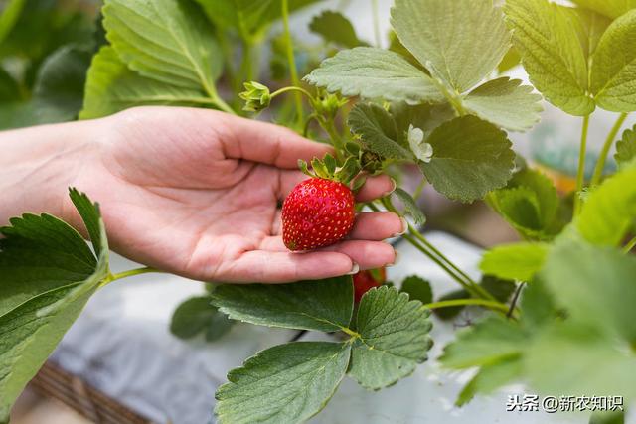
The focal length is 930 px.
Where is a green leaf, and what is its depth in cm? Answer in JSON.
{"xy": [289, 304], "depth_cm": 45.8}
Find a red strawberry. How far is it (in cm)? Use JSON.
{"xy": [317, 213], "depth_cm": 44.1}
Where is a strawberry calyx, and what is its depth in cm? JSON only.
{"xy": [332, 169], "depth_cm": 45.5}
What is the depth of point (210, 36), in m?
0.578
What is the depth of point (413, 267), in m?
0.593
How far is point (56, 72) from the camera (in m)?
0.628
